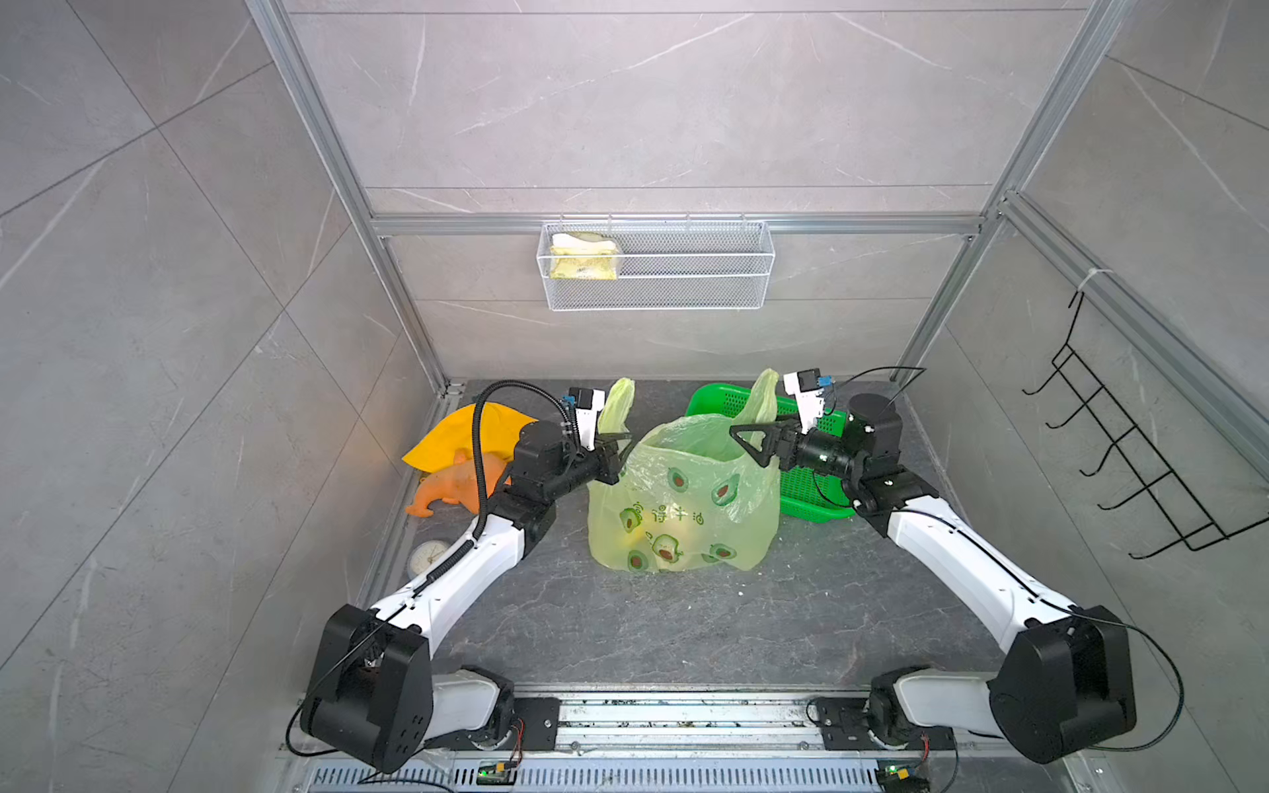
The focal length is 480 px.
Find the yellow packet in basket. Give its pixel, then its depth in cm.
(587, 261), 88.4 cm
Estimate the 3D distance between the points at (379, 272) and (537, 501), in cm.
67.3
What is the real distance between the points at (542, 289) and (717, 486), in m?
0.499
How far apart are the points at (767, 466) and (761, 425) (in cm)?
6.0
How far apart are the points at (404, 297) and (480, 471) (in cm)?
62.9
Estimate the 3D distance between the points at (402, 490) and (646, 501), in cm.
63.1
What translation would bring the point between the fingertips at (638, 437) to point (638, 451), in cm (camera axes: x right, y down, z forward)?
0.1, 2.4, -0.8
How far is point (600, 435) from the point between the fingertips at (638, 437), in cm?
7.9
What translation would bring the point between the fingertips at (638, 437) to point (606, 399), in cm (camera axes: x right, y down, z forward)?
-4.6, -5.9, -7.2
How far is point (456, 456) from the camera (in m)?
1.027
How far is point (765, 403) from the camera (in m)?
0.732
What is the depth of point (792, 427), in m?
0.683
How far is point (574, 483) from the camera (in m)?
0.693
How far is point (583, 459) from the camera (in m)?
0.701
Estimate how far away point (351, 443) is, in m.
0.913
